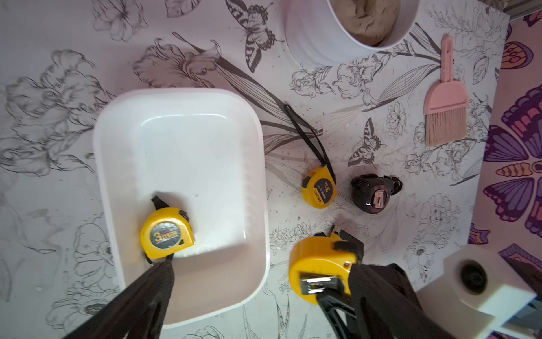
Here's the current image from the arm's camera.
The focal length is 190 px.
Looking down the gripper's axis, how far ahead of the tips is the yellow measure at pixel column 166, row 236? Measure in cm. -> 11.2 centimetres
Relative to the hand, does the yellow measure at pixel column 166, row 236 fall on the left or right? -> left
Check the distance from my fingertips to the dark tape measure at pixel column 373, row 188. Measure in cm. -> 28.9 centimetres
